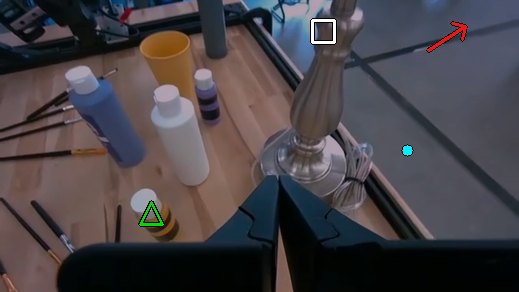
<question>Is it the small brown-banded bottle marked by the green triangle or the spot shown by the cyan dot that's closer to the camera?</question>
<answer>The small brown-banded bottle marked by the green triangle.</answer>
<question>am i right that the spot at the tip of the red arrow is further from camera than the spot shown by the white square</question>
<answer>Yes.</answer>
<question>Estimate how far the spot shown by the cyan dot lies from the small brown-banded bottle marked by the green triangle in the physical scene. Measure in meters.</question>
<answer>Around 1.53 metres.</answer>
